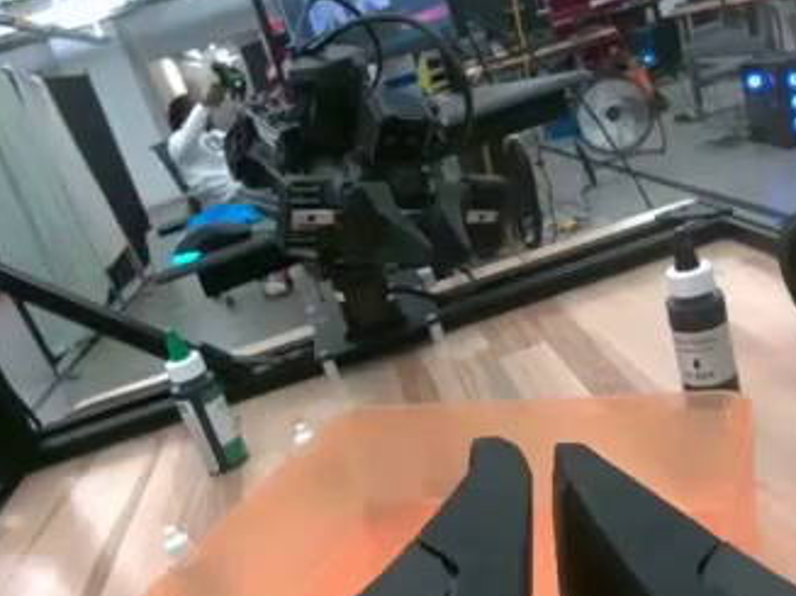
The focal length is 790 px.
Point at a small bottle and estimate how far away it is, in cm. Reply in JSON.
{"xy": [193, 380], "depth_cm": 60.0}
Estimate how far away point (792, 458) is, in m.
0.429
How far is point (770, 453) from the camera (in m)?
0.440
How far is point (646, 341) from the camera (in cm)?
62.3
